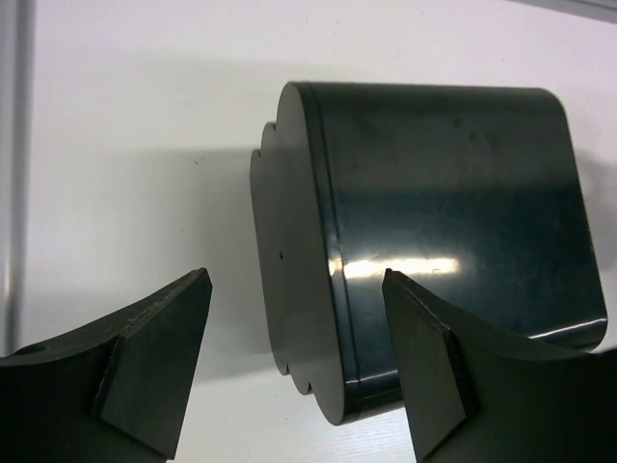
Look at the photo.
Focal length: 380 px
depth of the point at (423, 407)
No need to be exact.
About 102 mm.
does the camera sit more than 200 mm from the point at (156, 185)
Yes.
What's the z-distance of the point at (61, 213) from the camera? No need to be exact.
About 319 mm.
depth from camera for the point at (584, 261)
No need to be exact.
About 243 mm.
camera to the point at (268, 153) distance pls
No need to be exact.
About 281 mm.
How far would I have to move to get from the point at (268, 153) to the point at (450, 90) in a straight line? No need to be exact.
About 131 mm.
